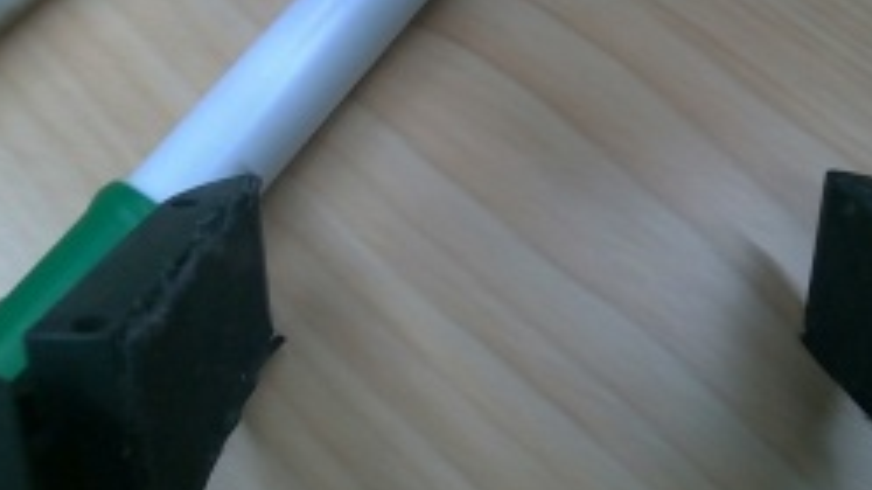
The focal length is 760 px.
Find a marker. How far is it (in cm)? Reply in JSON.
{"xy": [246, 127], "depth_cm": 10.7}
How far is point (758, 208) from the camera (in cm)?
11.2
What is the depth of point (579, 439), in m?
0.098
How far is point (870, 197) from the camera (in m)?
0.080
